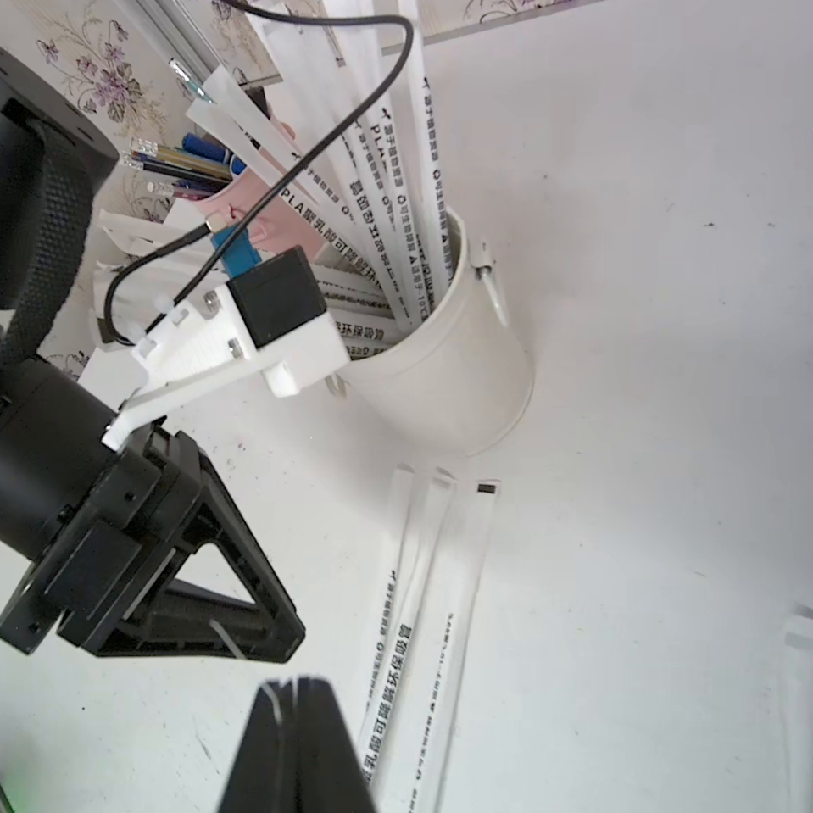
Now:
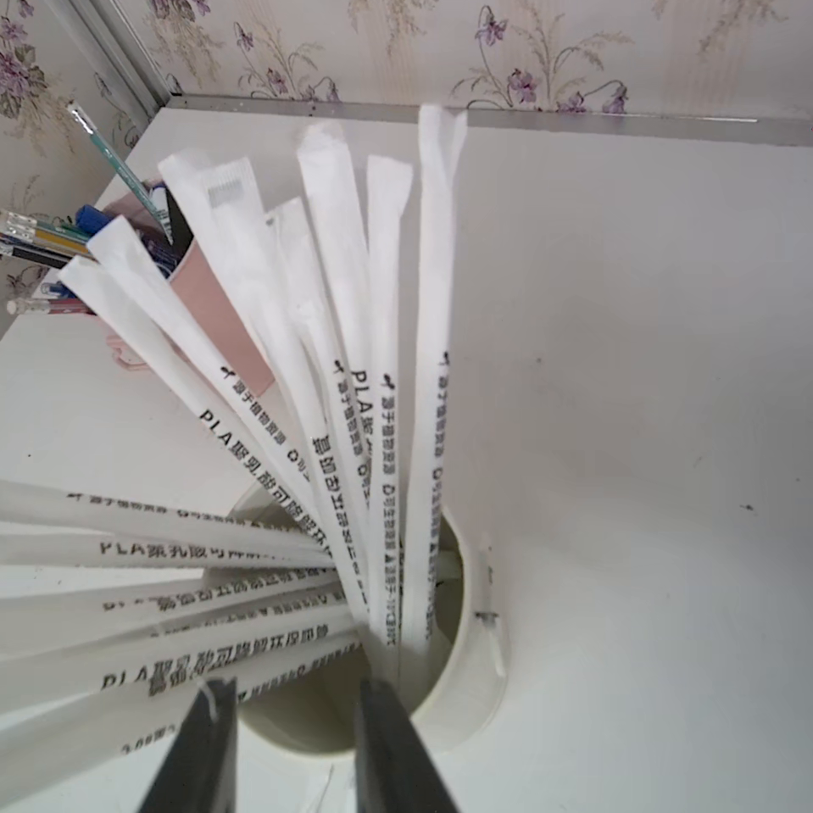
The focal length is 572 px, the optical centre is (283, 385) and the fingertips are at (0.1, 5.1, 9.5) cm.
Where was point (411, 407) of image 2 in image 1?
[409, 124]
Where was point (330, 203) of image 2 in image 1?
[341, 13]
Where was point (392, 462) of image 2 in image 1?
[400, 175]
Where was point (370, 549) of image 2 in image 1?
[399, 258]
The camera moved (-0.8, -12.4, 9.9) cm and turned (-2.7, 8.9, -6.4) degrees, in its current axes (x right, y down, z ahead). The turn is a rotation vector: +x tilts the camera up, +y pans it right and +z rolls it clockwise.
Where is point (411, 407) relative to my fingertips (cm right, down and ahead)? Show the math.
In image 1: (409, 124)
Lens distortion: small, but non-square pixels can throw off triangulation
Estimated depth ~ 18.0 cm
Right of the camera = (x - centre x) * depth / focal length = (411 - 283) * 18.0 / 572 = 4.0 cm
Down from the camera = (y - centre y) * depth / focal length = (407 - 385) * 18.0 / 572 = 0.7 cm
From the fingertips = (right, down, depth) - fingertips = (4.0, 0.7, 18.0) - (0.1, 5.1, 9.5) = (3.9, -4.4, 8.5) cm
Between the fingers? no
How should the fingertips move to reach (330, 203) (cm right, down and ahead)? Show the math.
In image 1: (341, 13)
Lens distortion: small, but non-square pixels can throw off triangulation
Estimated depth ~ 15.5 cm
Right of the camera ~ 1.3 cm
Down from the camera ~ -4.6 cm
From the fingertips = (right, down, depth) - fingertips = (1.3, -4.6, 15.5) - (0.1, 5.1, 9.5) = (1.2, -9.7, 6.0) cm
Between the fingers? no
